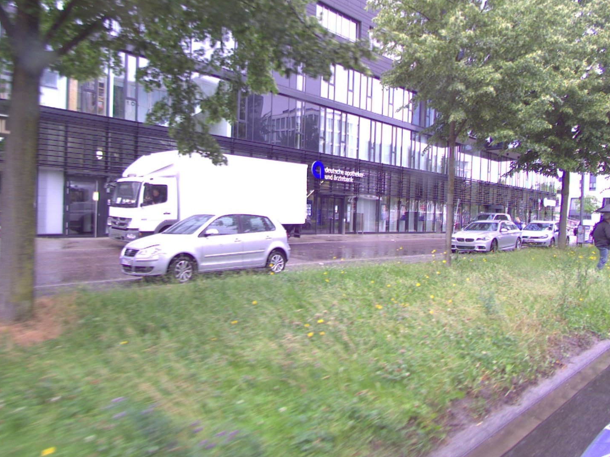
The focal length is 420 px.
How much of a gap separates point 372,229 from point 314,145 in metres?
8.36

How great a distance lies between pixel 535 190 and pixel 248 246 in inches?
2016

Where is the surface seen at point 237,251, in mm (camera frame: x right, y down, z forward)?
(-1453, 470, 8919)

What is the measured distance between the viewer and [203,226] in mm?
8509

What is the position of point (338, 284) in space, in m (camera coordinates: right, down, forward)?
(0.60, 0.98, 7.69)

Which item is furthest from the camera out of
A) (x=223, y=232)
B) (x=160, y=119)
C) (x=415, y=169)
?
(x=415, y=169)

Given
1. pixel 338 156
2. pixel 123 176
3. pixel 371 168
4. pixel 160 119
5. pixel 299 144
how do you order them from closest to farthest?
pixel 160 119
pixel 123 176
pixel 299 144
pixel 338 156
pixel 371 168

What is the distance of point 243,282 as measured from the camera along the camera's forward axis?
711 cm

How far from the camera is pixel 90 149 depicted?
16.8m

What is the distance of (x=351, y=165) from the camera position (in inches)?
1131

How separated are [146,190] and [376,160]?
2114 cm

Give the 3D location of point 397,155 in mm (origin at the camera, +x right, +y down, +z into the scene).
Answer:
(7034, -5372, 32622)

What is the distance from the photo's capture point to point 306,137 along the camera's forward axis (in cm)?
2583

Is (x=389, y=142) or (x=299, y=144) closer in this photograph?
(x=299, y=144)

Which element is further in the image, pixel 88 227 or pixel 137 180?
pixel 88 227

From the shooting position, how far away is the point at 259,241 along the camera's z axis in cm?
941

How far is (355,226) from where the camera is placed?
2951 centimetres

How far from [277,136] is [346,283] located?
17.9m

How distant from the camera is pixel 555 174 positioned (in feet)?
51.5

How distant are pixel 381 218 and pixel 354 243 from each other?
11.2 m

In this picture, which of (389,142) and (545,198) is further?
(545,198)

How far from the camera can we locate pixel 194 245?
8.23 metres

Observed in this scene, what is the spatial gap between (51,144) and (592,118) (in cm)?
2026
